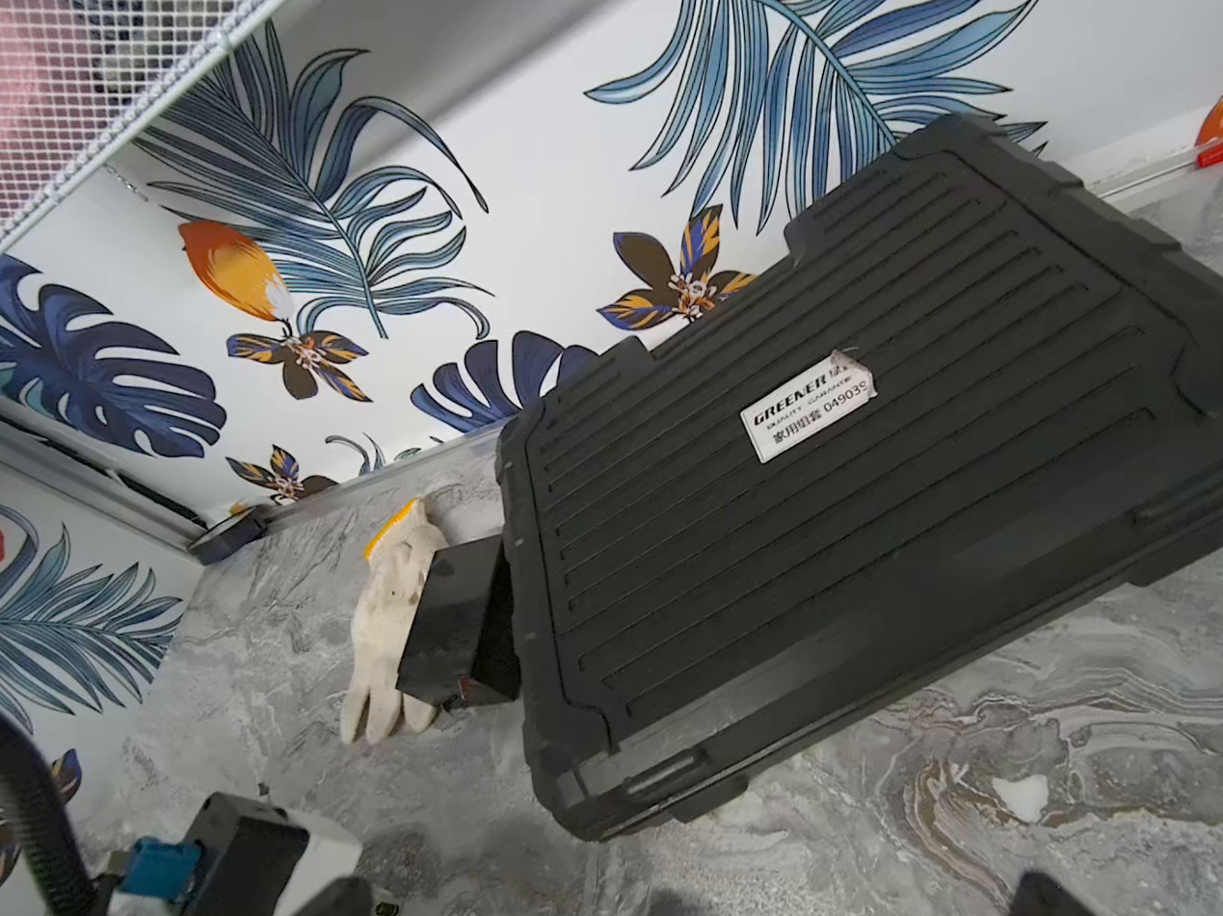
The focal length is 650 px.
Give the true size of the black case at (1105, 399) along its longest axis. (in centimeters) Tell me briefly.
The longest side of the black case at (1105, 399) is approximately 35.5 centimeters.
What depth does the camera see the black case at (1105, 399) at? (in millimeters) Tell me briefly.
The black case at (1105, 399) sits 259 millimeters from the camera.
